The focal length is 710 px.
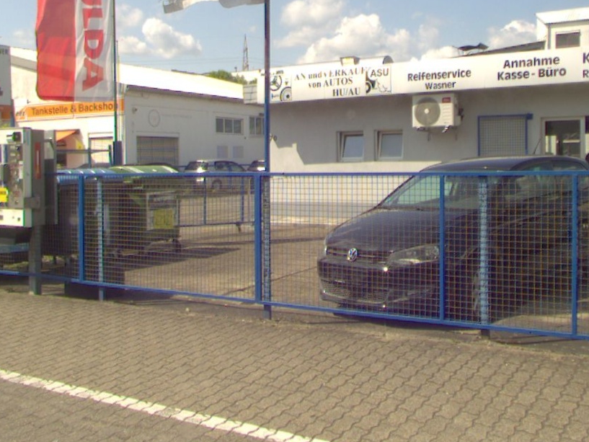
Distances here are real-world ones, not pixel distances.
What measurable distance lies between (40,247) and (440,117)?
8.96 meters

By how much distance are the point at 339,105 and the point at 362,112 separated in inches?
23.2

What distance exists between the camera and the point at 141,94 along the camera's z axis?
30.5 meters

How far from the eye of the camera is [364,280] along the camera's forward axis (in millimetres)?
6322

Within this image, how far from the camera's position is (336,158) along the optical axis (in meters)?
16.4

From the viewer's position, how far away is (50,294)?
8.24 meters

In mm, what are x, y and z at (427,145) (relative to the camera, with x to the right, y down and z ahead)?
(2893, -1580, 15249)

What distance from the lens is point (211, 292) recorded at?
819 centimetres

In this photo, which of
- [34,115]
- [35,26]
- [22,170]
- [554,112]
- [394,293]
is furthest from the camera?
[34,115]

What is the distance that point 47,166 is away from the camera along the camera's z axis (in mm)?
7886

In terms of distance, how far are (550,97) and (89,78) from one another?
8866mm

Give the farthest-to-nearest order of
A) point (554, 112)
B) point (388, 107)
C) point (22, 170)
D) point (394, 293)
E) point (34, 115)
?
point (34, 115) > point (388, 107) > point (554, 112) > point (22, 170) > point (394, 293)

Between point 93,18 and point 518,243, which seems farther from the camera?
point 93,18

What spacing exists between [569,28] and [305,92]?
215 ft

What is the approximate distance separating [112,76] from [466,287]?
907 cm

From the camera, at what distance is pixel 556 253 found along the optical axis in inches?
193

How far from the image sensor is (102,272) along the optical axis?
7.43 metres

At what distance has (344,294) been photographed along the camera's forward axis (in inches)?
262

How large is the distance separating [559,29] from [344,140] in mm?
64790

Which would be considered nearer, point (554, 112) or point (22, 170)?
point (22, 170)

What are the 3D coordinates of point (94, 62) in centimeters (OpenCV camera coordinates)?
(-369, -281, 1285)

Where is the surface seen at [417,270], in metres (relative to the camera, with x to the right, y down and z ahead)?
(0.96, 0.36, 5.58)

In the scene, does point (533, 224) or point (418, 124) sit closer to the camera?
point (533, 224)
